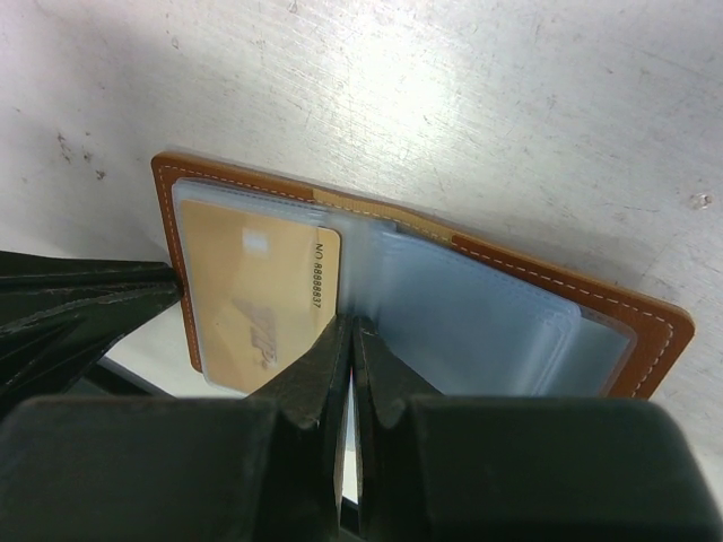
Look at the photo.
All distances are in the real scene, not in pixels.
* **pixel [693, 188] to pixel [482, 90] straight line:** 2 inches
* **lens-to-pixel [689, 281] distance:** 4 inches
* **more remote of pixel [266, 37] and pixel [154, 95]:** pixel [154, 95]
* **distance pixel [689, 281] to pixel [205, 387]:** 8 inches
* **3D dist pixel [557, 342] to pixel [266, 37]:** 4 inches
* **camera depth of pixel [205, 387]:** 8 inches
